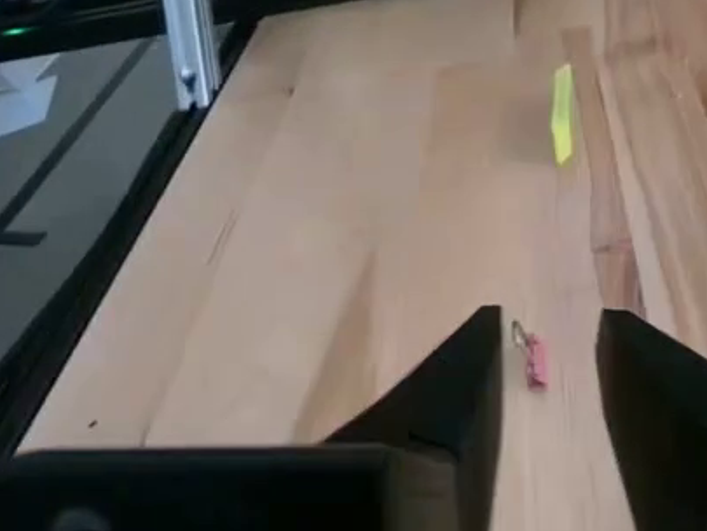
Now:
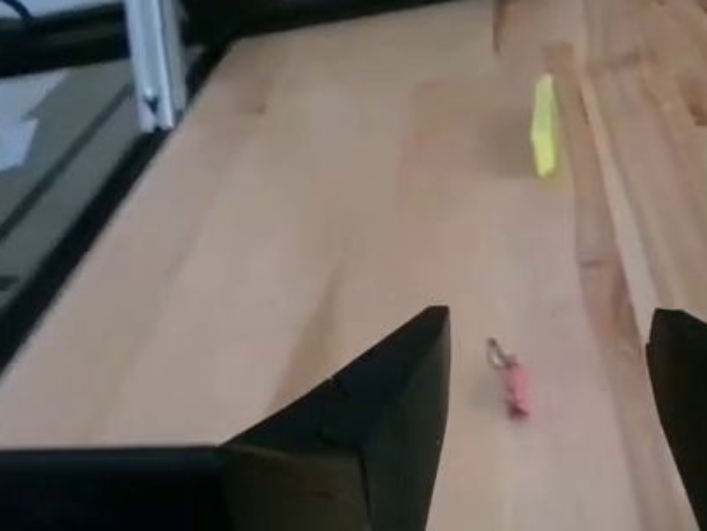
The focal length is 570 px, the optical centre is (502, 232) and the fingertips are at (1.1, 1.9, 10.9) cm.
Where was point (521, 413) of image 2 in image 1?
[539, 384]
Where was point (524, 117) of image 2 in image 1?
[544, 105]
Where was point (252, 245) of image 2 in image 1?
[290, 227]
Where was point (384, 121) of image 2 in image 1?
[409, 105]
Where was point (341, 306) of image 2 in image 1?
[376, 288]
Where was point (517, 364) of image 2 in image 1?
[536, 341]
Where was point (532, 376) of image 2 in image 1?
[548, 352]
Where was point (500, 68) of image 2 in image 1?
[519, 53]
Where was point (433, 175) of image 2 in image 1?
[457, 161]
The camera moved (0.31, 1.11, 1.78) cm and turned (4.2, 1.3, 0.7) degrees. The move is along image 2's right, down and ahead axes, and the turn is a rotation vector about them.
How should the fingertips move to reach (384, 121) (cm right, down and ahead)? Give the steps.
Same point in image 1: (409, 105)
Lens distortion: small
Corrected for the turn = (409, 105) rotated by (-4.2, -1.3, -0.7) degrees = (396, 149)
Disparity in y = 149 - 121 = 28 px
Pixels from centre = 149 - 232 = -83 px
Depth = (focal length * move down - pixels from centre * move ahead) / disparity = (570 * 1.11 - (-83) * 1.78) / 28 = (632.7 - (-147.74)) / 28 = 780.44 / 28 = 27.9 cm
Right of the camera = (x - centre x) * depth / focal length = (384 - 502) * 27.9 / 570 = -5.8 cm
Down from the camera = (y - centre y) * depth / focal length = (121 - 232) * 27.9 / 570 = -5.4 cm
Offset = (right, down, depth) - fingertips = (-5.8, -5.4, 27.9) - (1.1, 1.9, 10.9) = (-6.9, -7.3, 17.0) cm
Between the fingers? no
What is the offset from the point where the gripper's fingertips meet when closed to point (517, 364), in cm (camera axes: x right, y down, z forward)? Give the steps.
Same point in image 1: (536, 341)
Lens distortion: small
Corrected for the turn = (536, 341) rotated by (-4.2, -1.3, -0.7) degrees = (525, 385)
Disparity in y = 385 - 364 = 21 px
Pixels from centre = 385 - 232 = 153 px
Depth = (focal length * move down - pixels from centre * move ahead) / disparity = (570 * 1.11 - 153 * 1.78) / 21 = (632.7 - 272.34) / 21 = 360.36 / 21 = 17.2 cm
Right of the camera = (x - centre x) * depth / focal length = (517 - 502) * 17.2 / 570 = 0.5 cm
Down from the camera = (y - centre y) * depth / focal length = (364 - 232) * 17.2 / 570 = 4.0 cm
Offset = (right, down, depth) - fingertips = (0.5, 4.0, 17.2) - (1.1, 1.9, 10.9) = (-0.6, 2.1, 6.3) cm
Between the fingers? no
